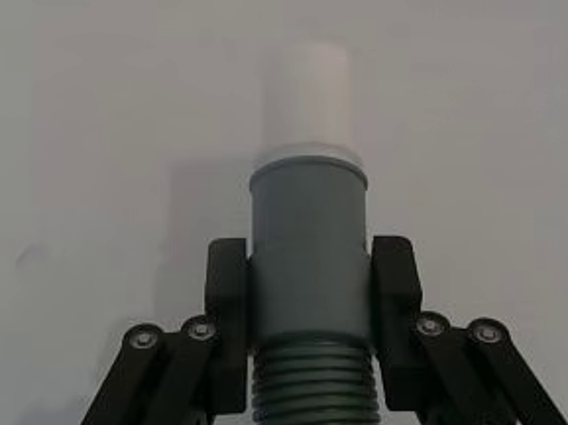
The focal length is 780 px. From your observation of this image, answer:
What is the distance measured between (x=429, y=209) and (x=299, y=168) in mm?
60

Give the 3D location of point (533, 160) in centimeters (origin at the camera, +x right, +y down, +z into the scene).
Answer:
(6.9, -1.5, 21.5)

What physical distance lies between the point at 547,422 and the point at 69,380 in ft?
0.406

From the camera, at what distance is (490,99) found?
0.223m

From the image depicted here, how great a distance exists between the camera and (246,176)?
22.1 centimetres

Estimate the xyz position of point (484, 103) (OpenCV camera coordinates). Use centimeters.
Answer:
(5.8, -3.2, 22.3)

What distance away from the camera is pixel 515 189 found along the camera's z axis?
21.2 centimetres

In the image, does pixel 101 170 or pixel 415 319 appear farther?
pixel 101 170

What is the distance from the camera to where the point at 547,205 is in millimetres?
209

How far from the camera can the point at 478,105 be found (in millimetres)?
223

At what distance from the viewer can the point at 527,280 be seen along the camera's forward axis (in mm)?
202

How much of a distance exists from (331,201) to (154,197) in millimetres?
75

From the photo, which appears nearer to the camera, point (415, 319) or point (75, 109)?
point (415, 319)

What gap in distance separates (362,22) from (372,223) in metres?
0.067

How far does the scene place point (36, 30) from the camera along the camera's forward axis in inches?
9.73

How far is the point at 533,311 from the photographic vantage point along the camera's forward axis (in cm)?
19.8

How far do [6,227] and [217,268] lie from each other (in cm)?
8.9

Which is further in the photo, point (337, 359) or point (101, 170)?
point (101, 170)

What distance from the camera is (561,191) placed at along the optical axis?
21.0cm

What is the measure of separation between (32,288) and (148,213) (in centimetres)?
3.7

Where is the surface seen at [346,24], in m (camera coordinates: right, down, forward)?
(0.020, -0.058, 0.237)
